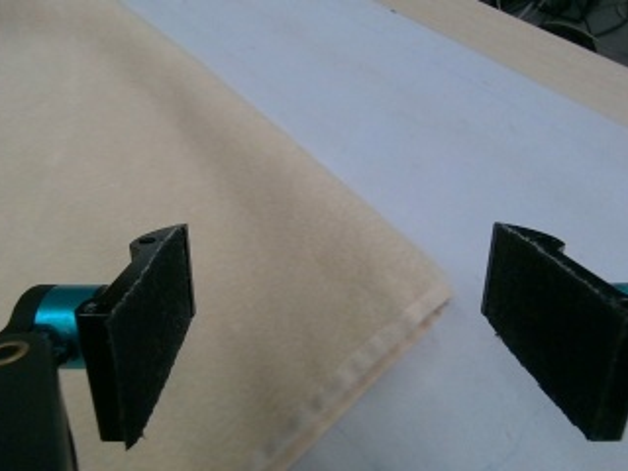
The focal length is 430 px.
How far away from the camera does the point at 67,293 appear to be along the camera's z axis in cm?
7.5

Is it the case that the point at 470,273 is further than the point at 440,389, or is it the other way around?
the point at 470,273

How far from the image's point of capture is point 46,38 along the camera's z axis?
0.914ft

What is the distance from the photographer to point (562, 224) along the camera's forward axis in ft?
0.618

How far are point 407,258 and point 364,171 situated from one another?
0.181 feet

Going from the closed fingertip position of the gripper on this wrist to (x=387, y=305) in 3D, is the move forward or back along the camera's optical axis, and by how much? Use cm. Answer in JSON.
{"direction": "forward", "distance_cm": 5.5}

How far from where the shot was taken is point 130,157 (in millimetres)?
214

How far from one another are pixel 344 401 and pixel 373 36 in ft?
0.721

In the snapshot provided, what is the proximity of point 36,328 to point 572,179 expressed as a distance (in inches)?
8.54

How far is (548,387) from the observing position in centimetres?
8.4

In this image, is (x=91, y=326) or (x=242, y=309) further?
(x=242, y=309)

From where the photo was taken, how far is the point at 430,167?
208 mm

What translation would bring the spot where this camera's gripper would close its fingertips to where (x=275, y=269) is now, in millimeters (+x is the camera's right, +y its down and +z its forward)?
(-19, 8, 65)

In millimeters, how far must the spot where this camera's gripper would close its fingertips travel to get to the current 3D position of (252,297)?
67

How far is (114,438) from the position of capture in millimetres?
69

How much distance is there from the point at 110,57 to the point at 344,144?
16.3cm

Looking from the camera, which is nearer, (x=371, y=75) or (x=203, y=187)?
(x=203, y=187)

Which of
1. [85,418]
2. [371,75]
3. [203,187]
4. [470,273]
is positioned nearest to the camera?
[85,418]

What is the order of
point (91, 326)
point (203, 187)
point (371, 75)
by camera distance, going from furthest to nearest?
point (371, 75) > point (203, 187) > point (91, 326)

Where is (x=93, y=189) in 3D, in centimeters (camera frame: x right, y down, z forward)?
(-10.8, -2.3, 20.3)

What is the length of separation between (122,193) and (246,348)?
0.330 feet

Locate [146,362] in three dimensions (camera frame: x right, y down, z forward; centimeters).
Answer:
(-3.1, 2.3, 7.7)

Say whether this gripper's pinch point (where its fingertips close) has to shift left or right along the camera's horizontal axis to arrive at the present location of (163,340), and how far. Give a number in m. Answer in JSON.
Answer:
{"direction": "left", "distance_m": 0.034}

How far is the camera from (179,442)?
0.465 feet

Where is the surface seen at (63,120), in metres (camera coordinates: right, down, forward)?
(-0.140, -0.064, 0.231)

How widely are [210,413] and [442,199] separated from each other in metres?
0.133

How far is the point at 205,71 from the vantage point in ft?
0.767
